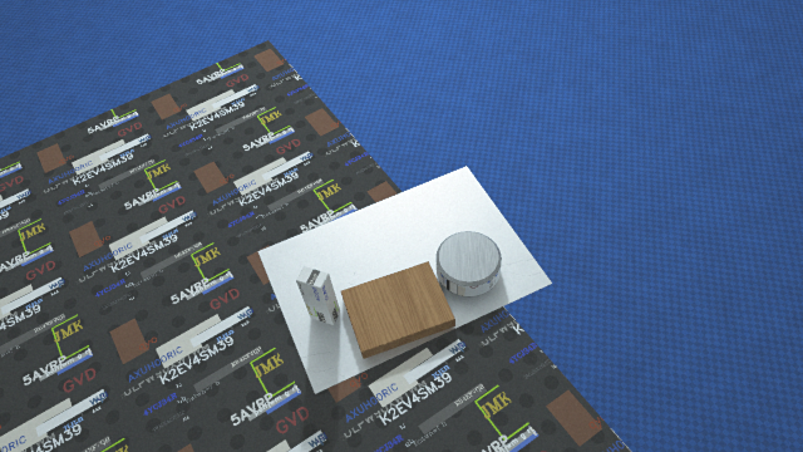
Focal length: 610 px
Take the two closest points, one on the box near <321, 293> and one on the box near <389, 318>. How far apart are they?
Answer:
~0.3 inches
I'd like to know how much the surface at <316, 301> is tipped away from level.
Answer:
~90 degrees
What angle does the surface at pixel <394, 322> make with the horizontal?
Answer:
~0 degrees
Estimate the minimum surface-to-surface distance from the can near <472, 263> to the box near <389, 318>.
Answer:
~0.2 inches
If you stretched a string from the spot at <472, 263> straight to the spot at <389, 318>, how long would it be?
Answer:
~5.0 inches
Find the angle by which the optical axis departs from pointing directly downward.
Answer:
~36 degrees
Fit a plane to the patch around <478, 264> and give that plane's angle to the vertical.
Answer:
~90 degrees
